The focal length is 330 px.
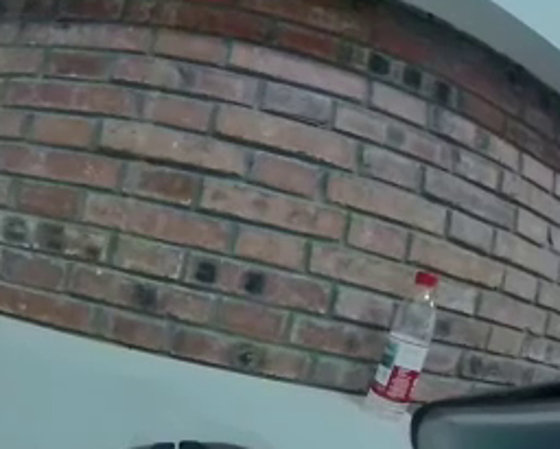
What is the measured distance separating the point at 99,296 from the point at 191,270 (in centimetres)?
14.9

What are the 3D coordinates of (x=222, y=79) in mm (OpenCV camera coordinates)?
(-80, -227, 508)

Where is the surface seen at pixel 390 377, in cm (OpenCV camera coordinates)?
(16.9, 21.1, 46.1)

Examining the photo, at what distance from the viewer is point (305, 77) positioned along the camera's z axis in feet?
1.78

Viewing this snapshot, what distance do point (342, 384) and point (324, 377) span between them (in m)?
0.04

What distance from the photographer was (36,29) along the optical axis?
432 millimetres

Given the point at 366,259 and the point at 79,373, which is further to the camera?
the point at 366,259

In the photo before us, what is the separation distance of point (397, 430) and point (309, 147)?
433 millimetres

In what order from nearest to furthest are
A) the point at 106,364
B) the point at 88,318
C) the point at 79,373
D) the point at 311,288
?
the point at 79,373
the point at 106,364
the point at 88,318
the point at 311,288

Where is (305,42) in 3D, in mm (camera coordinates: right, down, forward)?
(53, -297, 547)

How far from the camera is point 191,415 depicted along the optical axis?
0.32m

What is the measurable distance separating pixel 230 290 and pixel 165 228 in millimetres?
136

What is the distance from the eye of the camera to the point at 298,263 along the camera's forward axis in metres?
0.52

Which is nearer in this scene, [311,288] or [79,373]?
[79,373]

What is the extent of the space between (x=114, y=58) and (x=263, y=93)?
0.24 m

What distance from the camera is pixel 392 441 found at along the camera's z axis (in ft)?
1.30

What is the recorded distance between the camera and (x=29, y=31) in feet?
1.41

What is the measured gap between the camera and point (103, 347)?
0.42m

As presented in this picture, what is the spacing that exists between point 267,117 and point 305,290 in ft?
0.89

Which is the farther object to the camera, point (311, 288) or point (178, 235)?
point (311, 288)

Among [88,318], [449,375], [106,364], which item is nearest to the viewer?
[106,364]

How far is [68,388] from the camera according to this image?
27.6cm

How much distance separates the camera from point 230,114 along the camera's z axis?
0.51m
